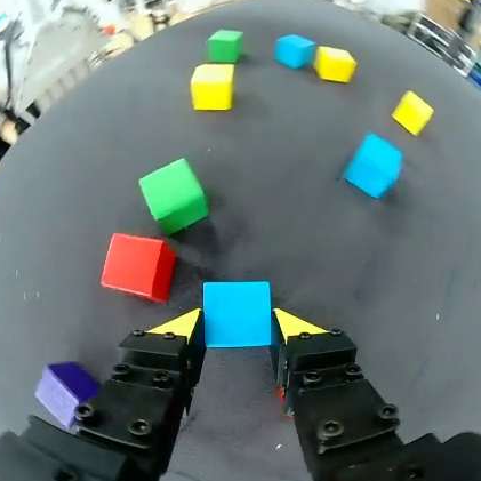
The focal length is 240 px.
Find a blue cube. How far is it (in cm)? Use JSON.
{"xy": [237, 307], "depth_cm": 10.1}
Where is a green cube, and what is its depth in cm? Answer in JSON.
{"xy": [171, 190], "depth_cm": 12.8}
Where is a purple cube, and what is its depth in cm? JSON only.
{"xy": [67, 386], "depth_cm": 8.4}
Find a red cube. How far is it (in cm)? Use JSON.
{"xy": [138, 266], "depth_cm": 11.2}
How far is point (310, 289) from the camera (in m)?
0.140
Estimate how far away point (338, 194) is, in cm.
16.5
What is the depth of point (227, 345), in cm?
9.4
